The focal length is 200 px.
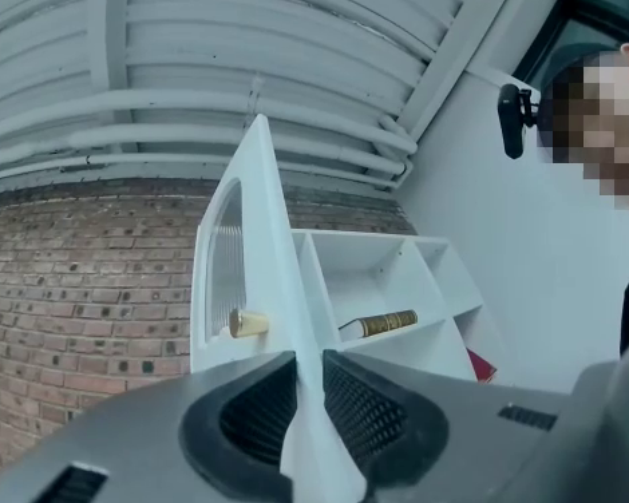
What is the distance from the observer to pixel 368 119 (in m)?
1.324

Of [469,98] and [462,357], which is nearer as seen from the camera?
[462,357]

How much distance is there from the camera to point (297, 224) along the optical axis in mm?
1013

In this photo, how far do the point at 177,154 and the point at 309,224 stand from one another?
76.2cm

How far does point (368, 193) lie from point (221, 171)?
1015mm

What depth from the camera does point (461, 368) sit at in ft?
1.615

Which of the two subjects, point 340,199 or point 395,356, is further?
point 340,199

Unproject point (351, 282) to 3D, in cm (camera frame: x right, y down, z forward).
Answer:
(15.2, 12.9, 81.9)

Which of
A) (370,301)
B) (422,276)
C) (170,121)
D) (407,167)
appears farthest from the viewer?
(407,167)

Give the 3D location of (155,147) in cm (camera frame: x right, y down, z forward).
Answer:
(-79.9, -53.5, 79.6)

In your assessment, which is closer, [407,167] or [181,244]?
[181,244]

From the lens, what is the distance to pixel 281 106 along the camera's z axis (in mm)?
778

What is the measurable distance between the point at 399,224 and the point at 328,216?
0.570 m

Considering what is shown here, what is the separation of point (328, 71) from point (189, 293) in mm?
1395

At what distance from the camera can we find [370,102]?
118.9 cm

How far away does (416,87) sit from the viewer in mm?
1122

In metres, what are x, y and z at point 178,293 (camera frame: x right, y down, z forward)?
(-0.475, 0.147, 0.615)

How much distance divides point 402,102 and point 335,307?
1497 millimetres

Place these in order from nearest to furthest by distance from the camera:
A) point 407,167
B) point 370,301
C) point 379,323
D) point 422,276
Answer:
point 379,323, point 422,276, point 370,301, point 407,167

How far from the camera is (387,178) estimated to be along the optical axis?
1.356m

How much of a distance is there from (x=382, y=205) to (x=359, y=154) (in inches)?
18.95

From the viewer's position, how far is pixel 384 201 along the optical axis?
1487 mm

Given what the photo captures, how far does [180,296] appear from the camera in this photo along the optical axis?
61.3 cm
